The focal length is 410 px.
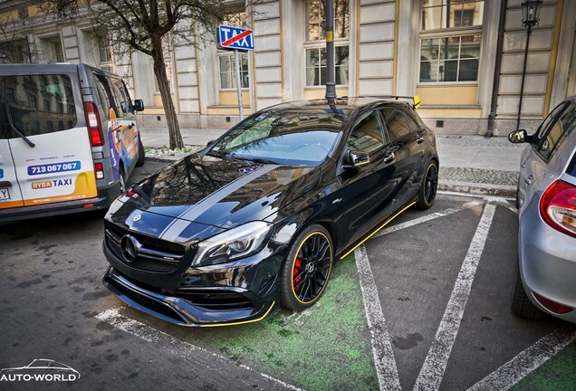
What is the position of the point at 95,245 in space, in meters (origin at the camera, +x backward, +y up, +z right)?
(-5.02, -0.61, -2.33)

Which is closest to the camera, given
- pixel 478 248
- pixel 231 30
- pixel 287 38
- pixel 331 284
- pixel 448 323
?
pixel 448 323

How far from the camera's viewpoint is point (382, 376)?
267 cm

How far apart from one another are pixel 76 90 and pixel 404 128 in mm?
3984

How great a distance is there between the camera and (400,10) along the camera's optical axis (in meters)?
11.7

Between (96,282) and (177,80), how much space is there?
534 inches

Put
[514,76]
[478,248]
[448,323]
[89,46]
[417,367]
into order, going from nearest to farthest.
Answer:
[417,367] → [448,323] → [478,248] → [514,76] → [89,46]

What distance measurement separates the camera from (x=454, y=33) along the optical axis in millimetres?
11625

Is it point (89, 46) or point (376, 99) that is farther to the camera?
point (89, 46)

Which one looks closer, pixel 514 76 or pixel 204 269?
pixel 204 269

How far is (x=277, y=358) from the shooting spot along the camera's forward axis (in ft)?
9.41

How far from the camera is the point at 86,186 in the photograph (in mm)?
5023

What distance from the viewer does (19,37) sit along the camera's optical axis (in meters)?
20.9

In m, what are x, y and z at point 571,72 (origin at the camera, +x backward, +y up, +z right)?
(-10.52, 3.12, 7.21)

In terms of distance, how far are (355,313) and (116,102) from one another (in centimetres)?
522

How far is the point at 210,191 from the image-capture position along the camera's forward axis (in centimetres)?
339

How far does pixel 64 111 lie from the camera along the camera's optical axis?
192 inches

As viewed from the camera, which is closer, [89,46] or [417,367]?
[417,367]

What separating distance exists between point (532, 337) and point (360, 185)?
183cm

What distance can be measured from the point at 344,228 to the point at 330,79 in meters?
5.22

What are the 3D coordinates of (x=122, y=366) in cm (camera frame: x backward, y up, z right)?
(-284, -117, -114)

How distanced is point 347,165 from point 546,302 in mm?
1910

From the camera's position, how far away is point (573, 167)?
2729 millimetres
